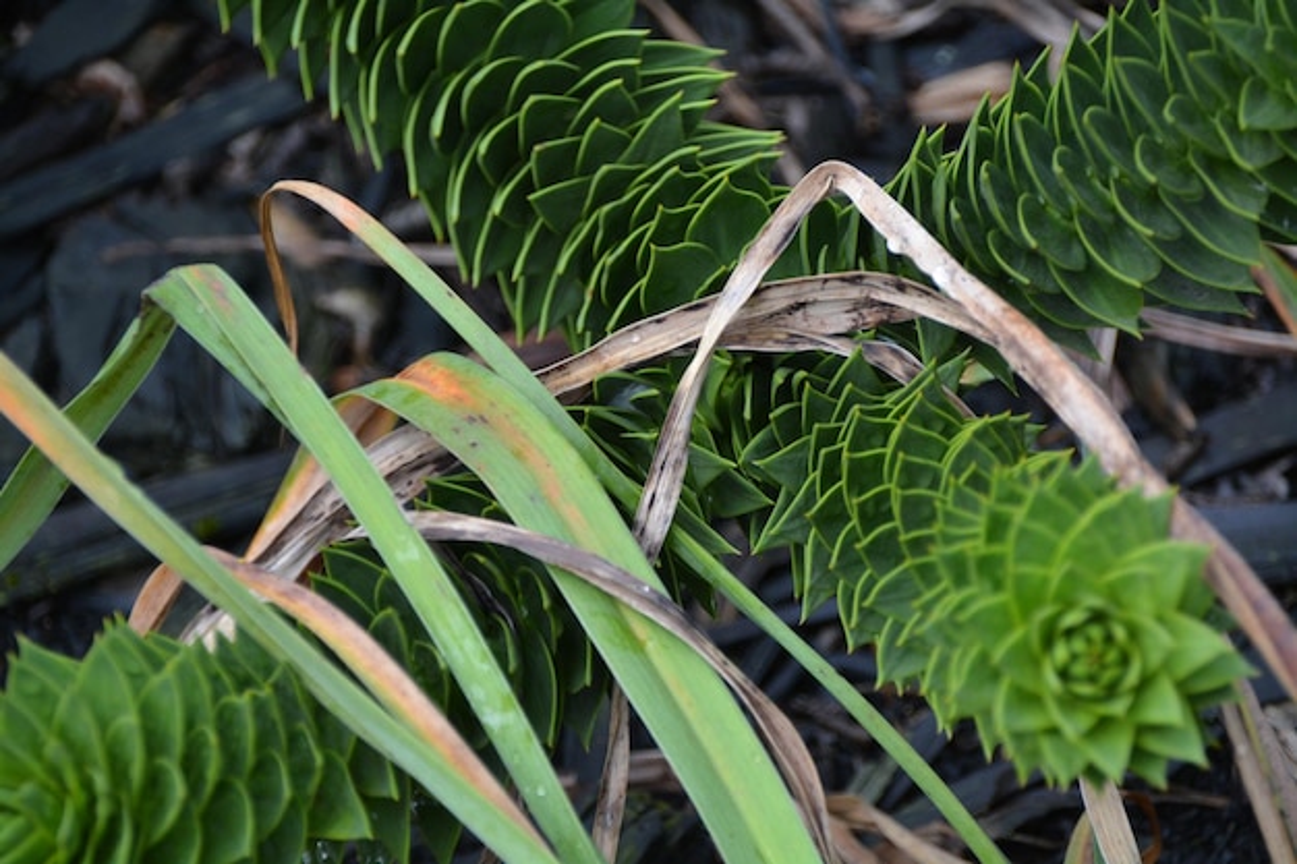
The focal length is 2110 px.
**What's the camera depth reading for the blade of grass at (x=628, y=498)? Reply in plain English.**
The depth at the blade of grass at (x=628, y=498) is 89.7 cm.

